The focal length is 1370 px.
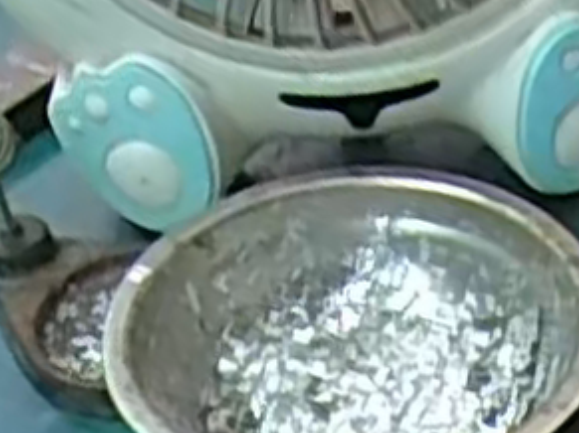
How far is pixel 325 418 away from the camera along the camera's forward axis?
359 mm

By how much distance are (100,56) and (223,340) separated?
98mm

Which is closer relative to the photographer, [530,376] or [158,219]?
[530,376]

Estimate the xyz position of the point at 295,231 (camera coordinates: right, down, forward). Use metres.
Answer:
(0.002, 0.004, 0.402)

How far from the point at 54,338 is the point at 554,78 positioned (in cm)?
16.9

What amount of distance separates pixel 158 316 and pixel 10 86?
0.541 ft

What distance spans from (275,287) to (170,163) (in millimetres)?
55

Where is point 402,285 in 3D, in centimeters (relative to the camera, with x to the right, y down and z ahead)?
(3.3, 2.0, 40.3)

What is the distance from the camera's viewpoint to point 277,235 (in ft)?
1.32

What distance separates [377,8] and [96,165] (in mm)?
101

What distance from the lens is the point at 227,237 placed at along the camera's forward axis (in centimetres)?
39.3

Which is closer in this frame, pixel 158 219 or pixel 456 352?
pixel 456 352

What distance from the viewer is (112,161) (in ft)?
1.42

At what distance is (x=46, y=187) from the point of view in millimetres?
459

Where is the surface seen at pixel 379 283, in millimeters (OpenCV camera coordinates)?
(27, 20, 405)

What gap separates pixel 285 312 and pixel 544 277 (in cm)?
7.8

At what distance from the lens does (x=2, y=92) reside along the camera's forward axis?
1.662ft

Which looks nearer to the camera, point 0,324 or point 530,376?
point 530,376

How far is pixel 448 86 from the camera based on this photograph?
0.42 metres

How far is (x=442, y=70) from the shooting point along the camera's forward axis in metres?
0.42

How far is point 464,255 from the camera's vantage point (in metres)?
0.39
